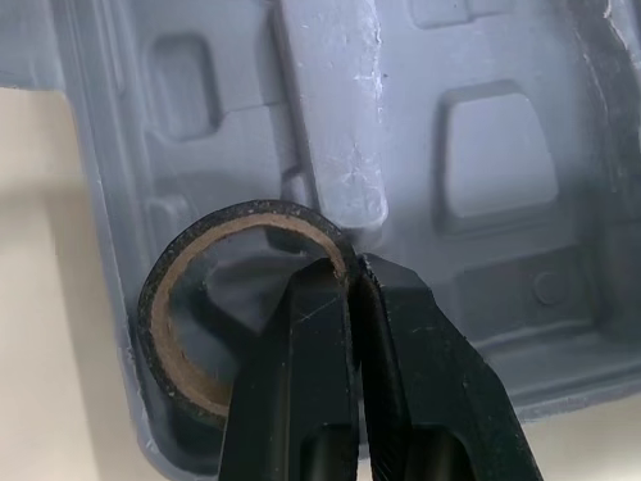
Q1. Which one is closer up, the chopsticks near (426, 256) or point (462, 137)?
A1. can't see any chopsticks

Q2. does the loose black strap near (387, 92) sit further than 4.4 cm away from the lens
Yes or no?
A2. can't see any loose black strap

Q3. The tape measure near (381, 201): more than 5.3 cm from the lens or not? Yes or no?
A3. not visible

Q4. Camera distance of the tape roll near (166, 314), in centimetres? A rough figure will do.
A4. 9

Q5. I want to know how far point (8, 480) is from point (396, 254). Measure in centimetres. A rough figure will do.
A5. 10

